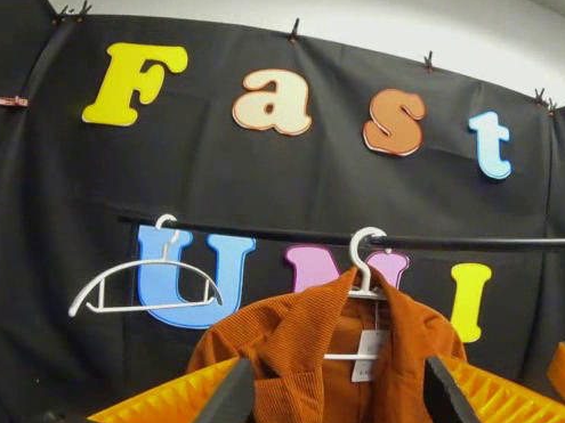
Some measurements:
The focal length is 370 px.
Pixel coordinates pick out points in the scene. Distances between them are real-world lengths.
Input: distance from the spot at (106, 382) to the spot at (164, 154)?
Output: Estimated: 78.9 cm.
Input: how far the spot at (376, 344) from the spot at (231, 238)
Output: I'd say 61.1 cm.
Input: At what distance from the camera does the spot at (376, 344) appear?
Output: Roughly 45.9 cm from the viewpoint.
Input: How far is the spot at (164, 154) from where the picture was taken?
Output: It's roughly 101.6 cm from the lens.
